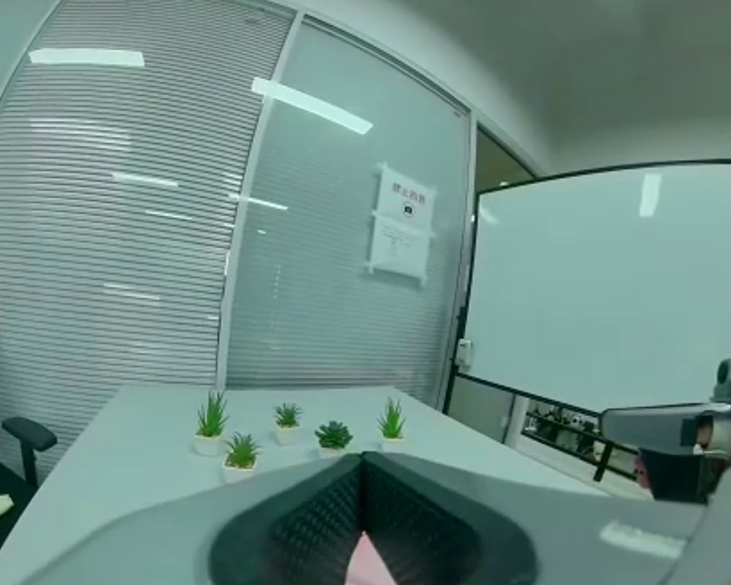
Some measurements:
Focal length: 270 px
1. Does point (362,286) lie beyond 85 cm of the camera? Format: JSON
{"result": true}
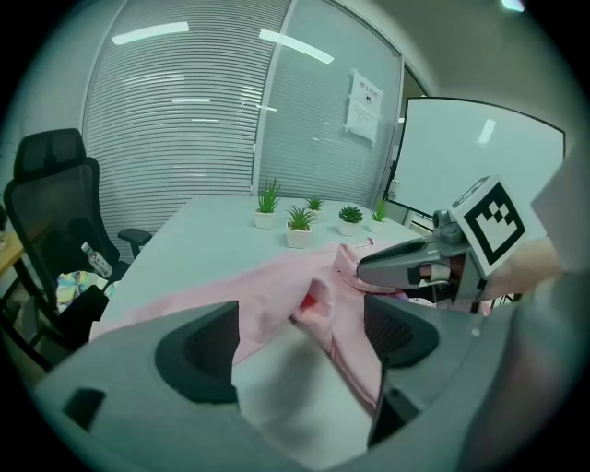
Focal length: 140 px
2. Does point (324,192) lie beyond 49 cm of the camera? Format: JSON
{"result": true}
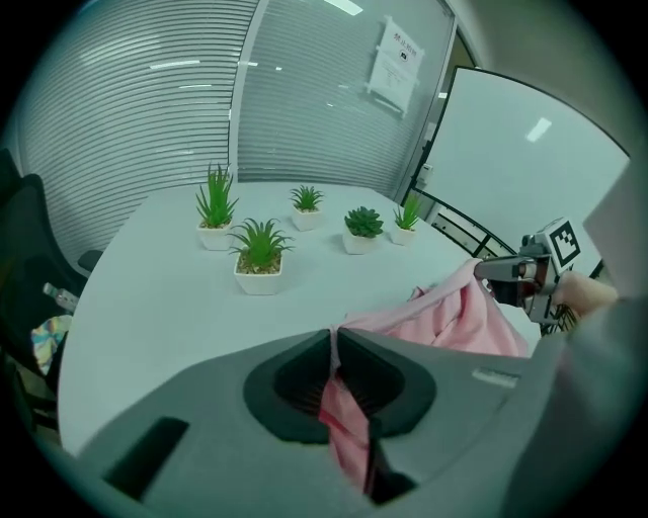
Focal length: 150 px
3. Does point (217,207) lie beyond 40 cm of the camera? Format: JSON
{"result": false}
